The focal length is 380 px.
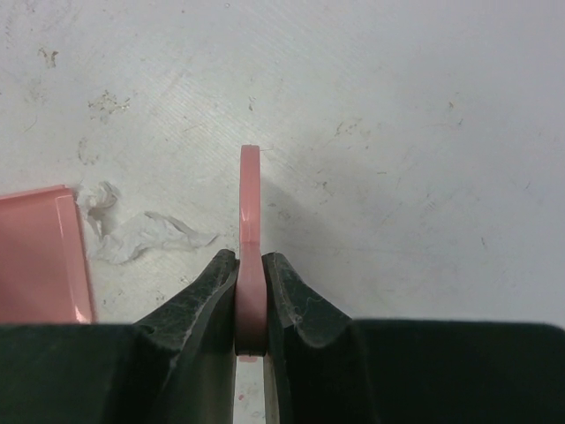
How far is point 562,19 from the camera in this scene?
0.340 metres

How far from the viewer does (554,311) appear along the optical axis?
34.6 centimetres

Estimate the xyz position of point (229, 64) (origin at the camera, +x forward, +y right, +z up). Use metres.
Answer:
(0.333, -0.047, 0.129)

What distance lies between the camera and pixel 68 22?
327 millimetres

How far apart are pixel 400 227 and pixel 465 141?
9.3 centimetres

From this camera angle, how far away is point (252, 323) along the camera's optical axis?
0.104m

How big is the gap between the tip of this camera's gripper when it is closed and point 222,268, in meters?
0.035

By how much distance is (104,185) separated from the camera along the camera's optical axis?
33.2 centimetres

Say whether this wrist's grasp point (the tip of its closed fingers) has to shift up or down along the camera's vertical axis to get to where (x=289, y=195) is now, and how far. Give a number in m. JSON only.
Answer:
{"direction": "up", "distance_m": 0.032}

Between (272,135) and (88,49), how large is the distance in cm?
18.1

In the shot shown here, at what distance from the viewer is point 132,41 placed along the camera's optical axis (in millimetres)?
330

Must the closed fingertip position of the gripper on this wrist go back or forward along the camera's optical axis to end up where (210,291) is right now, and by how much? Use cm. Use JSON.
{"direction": "back", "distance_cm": 5.3}

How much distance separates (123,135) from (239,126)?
0.104m

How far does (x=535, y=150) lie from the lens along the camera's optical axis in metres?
0.342

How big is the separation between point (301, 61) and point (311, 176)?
3.95 inches

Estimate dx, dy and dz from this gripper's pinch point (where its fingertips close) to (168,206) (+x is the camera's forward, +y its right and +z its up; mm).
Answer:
(186, -89, 23)

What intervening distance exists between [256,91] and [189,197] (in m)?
0.110

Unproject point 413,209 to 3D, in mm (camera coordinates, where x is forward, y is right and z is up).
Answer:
(341, 113, 2)

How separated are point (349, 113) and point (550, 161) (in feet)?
0.585

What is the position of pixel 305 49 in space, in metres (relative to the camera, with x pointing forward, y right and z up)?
(0.334, 0.019, 0.141)

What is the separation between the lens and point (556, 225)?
13.57 inches

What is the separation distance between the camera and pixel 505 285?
34.5 cm
